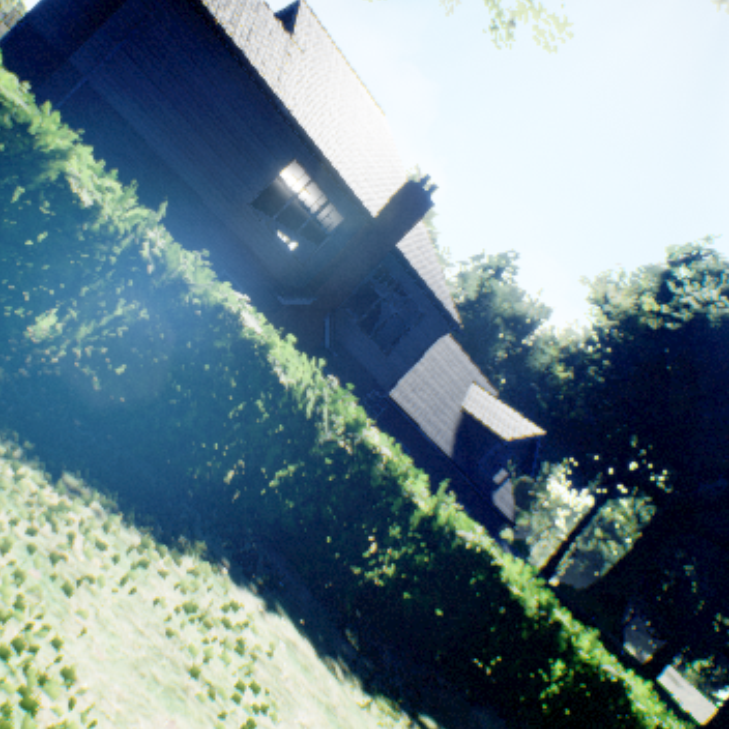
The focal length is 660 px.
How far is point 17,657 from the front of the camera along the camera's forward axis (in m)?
3.94

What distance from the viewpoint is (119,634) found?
5.06 m

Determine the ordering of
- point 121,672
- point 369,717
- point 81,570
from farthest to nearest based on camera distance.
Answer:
point 369,717, point 81,570, point 121,672

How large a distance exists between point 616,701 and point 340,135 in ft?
54.1

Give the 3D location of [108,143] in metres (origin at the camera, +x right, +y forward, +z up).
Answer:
(-6.54, 15.52, 5.62)

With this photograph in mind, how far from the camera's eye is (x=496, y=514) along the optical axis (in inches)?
1204

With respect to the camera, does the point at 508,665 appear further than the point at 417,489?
Yes

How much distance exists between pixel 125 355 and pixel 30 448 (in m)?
2.12

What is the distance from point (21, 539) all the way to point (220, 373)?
423 centimetres

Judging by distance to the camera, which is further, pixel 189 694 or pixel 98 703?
pixel 189 694

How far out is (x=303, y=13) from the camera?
826 inches

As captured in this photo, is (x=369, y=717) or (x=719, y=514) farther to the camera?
(x=719, y=514)

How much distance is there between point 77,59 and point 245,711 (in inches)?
567

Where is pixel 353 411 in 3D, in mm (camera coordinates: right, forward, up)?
(-244, 10367, -641)

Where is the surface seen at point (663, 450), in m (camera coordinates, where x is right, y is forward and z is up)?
(20.74, 53.37, -5.50)

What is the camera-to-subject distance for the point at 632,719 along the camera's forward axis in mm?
19703

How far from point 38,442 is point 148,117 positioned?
12038mm

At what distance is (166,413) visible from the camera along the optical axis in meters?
8.49

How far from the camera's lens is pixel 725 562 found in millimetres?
55809

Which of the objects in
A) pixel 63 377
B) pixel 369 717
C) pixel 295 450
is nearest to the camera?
pixel 63 377

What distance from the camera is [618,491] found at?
62614 mm

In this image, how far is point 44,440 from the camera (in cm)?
644

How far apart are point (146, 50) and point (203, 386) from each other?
1090 cm
